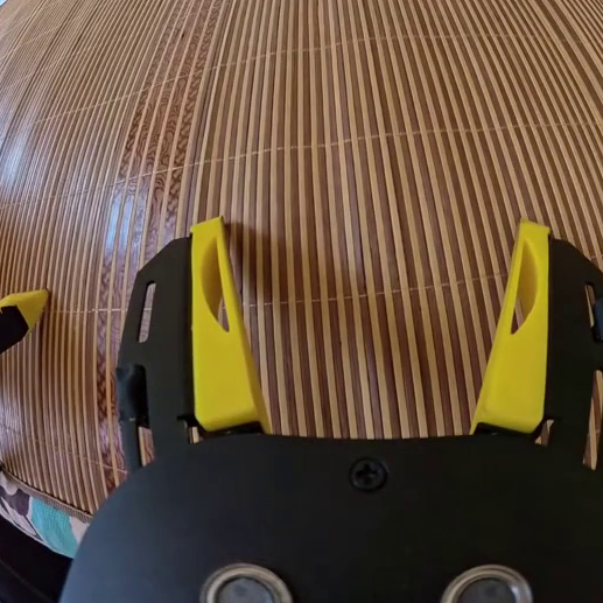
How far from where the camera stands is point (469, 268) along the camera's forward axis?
144 millimetres

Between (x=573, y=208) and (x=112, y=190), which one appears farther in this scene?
(x=112, y=190)

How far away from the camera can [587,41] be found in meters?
0.134

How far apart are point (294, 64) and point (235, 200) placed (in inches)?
4.21

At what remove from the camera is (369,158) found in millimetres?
163

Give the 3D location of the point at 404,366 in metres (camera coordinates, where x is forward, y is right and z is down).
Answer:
(0.147, 0.046, 0.032)

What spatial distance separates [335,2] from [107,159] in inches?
8.59

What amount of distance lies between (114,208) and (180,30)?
17.7 cm

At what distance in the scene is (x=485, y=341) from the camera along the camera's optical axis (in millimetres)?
139

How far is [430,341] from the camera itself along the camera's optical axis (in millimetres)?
145

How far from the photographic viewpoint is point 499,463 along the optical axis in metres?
0.049

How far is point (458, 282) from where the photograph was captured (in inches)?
5.71

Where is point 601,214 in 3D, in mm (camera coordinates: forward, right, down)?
(128, 168, -40)

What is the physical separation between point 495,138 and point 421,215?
0.070 m

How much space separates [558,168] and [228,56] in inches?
9.65

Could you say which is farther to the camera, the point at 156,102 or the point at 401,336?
the point at 156,102

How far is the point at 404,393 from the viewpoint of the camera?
5.76 inches

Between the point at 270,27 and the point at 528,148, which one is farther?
the point at 270,27

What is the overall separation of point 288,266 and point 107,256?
0.404ft

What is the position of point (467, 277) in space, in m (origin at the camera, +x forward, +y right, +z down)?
(0.144, 0.079, -0.009)

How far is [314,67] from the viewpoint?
0.180 meters
